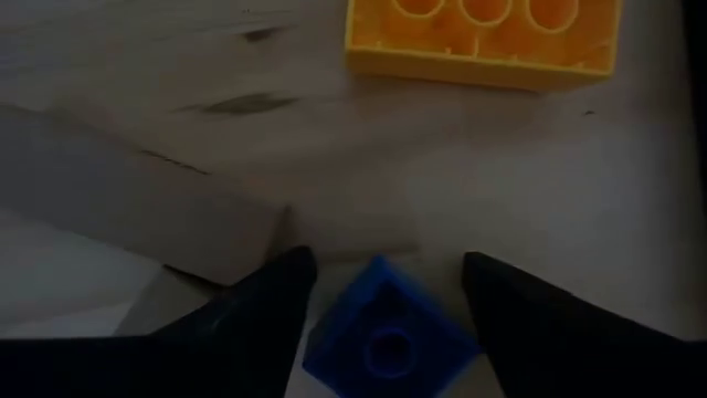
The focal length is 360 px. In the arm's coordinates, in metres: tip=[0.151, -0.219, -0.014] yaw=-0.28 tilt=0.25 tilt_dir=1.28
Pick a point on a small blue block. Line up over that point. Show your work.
Small blue block: pixel (389, 349)
Spot straight below the gripper: (390, 261)
Error right in the picture ≈ -0.001 m
Error up in the picture ≈ -0.017 m
Picture right, in the arm's axes = (cos(yaw), sin(yaw)) = (cos(-0.28), sin(-0.28)) = (0.961, -0.276)
Picture up, in the arm's axes = (-sin(yaw), cos(yaw)) = (0.276, 0.961)
Move = error right * picture right + error up * picture up = -0.001 * (0.961, -0.276) + (-0.017) * (0.276, 0.961) = (-0.006, -0.016) m
Target = tip + move = (0.151, -0.219) + (-0.006, -0.016) = (0.145, -0.235) m
Distance to move = sqrt((-0.006)^2 + (-0.016)^2) = 0.017 m
Lined up to begin with (within 0.02 m)? 0.017 < 0.02, so yes
